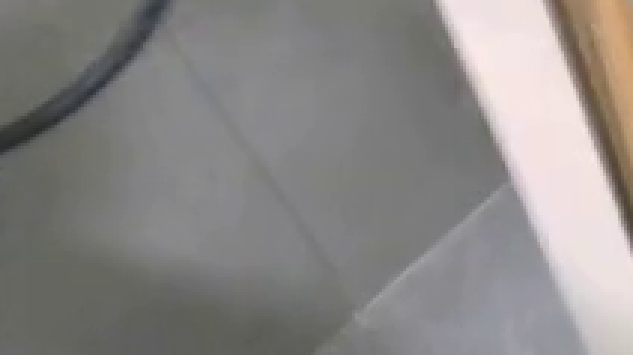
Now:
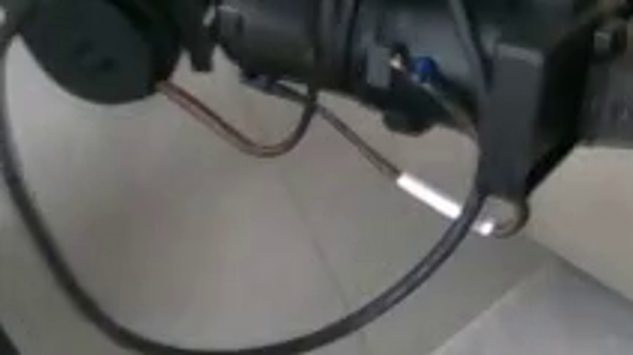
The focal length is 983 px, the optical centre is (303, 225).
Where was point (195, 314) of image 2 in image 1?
[143, 214]
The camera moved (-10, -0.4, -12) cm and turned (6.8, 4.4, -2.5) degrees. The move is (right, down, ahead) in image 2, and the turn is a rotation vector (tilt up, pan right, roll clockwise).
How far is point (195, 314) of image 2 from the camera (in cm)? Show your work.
In image 1: (143, 214)
Lens distortion: small
With the camera's turn undone = (143, 214) rotated by (-6.8, -4.4, 2.5) degrees = (61, 323)
Shift in x = 61 − 195 = -134 px
Pixels from centre = 61 − 303 = -242 px
Depth = (focal length × move right − pixels from centre × move ahead) / shift = (983 × (-10) − (-242) × (-12)) / (-134) = (-9830 − 2904) / (-134) = -12734 / (-134) = 95.0 cm
